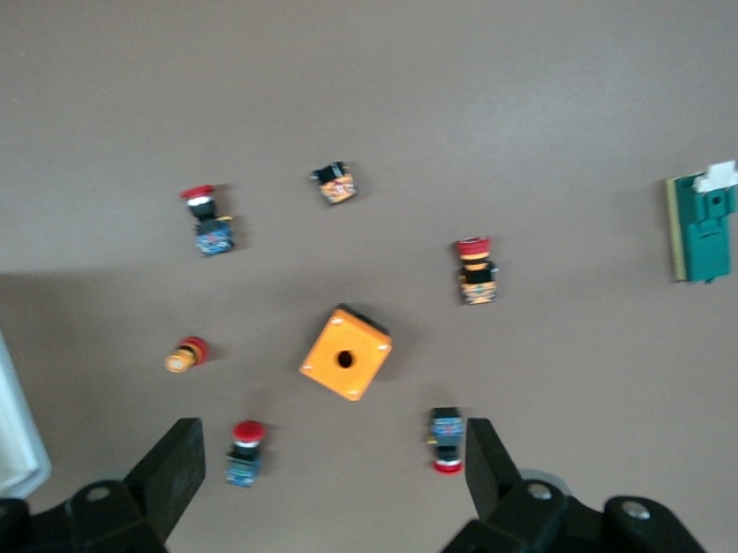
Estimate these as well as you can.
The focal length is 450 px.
### The spot at pixel x=444, y=487: less than 300 millimetres from camera?
[1] No [2] Yes
1

### From this vantage point, how far off is the spot at pixel x=40, y=296?
[1] 271 millimetres [2] 1159 millimetres [3] 561 millimetres [4] 131 millimetres
3

### Along the viewing direction, how far away is the spot at pixel x=247, y=256?
[1] 540 millimetres [2] 1157 millimetres [3] 252 millimetres
1

